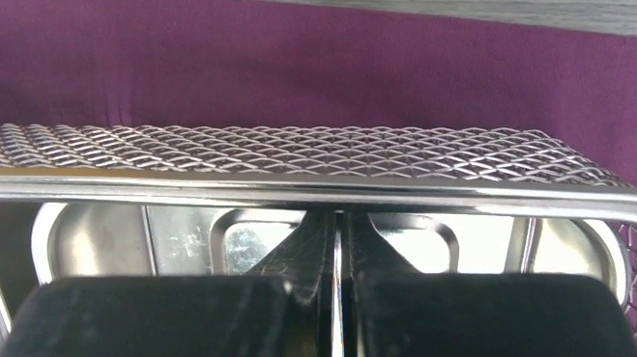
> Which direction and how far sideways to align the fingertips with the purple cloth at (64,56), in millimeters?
96 millimeters left
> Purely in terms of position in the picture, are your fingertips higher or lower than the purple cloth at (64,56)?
lower
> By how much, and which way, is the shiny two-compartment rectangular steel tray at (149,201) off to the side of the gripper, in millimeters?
37 millimeters left
